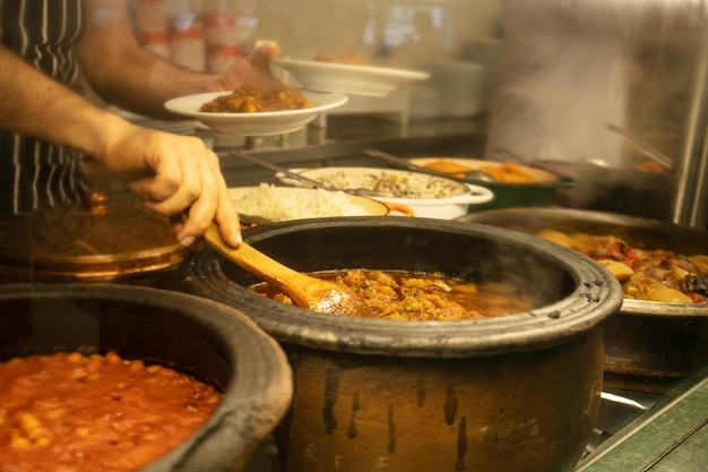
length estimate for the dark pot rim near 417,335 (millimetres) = 329
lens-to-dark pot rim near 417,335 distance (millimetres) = 750
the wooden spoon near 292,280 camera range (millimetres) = 878
